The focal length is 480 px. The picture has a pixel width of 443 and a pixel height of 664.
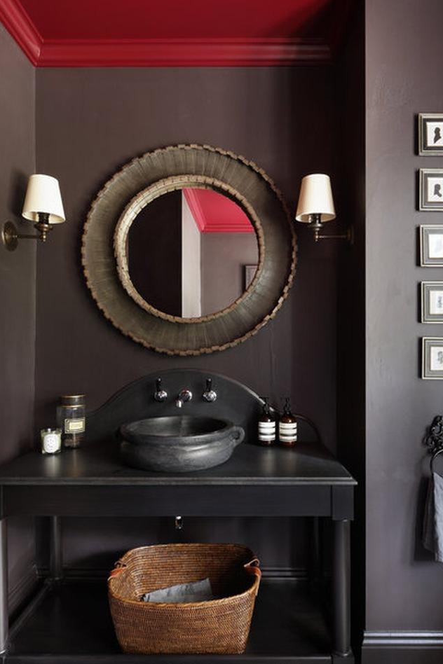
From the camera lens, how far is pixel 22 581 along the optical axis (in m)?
2.28

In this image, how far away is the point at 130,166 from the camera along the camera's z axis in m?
2.36

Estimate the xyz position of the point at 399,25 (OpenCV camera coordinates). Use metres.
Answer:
(0.70, -1.20, 1.87)

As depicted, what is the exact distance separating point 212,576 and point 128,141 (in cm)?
208

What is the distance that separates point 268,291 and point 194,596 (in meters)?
1.39

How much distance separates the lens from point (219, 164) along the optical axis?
2.35 meters

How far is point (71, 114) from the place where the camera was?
241 cm

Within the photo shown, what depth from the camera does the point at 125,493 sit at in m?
1.78

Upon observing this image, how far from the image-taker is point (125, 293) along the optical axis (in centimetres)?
237

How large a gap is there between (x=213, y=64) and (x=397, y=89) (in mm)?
951

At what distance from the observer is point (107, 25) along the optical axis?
7.36 ft

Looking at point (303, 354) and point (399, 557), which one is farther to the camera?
point (303, 354)

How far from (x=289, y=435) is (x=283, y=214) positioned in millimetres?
1044

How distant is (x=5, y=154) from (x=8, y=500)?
4.71 ft

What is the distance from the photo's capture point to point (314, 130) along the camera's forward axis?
235 cm

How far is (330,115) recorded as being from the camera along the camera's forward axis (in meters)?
2.35

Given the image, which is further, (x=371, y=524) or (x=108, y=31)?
(x=108, y=31)

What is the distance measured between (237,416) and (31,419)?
1011 mm

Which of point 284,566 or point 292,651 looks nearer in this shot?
point 292,651

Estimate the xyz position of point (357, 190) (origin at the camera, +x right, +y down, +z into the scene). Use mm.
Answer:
(571, -594, 2008)

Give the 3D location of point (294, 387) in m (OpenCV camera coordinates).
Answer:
(0.36, 0.27, 2.36)
